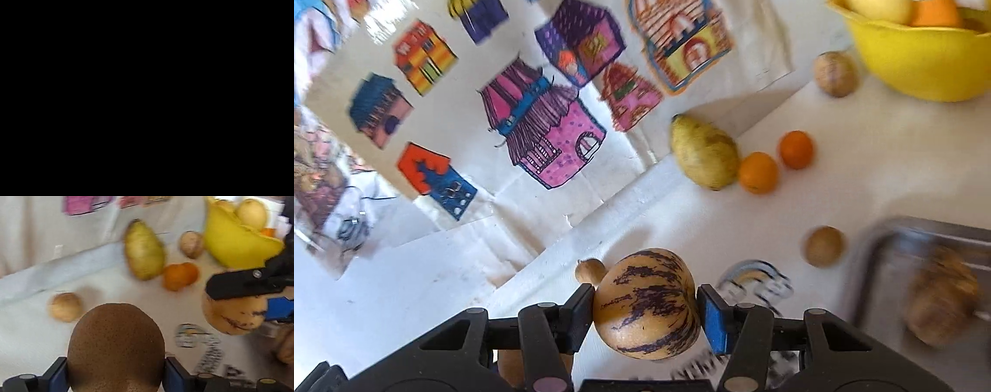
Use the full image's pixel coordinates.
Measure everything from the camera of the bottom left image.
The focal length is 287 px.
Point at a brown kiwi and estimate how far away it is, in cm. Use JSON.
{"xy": [115, 359], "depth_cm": 12.8}
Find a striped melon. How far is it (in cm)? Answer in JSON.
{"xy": [235, 313], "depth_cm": 18.4}
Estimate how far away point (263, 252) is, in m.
0.426
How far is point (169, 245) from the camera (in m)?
0.491
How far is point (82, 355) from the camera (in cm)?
13.1
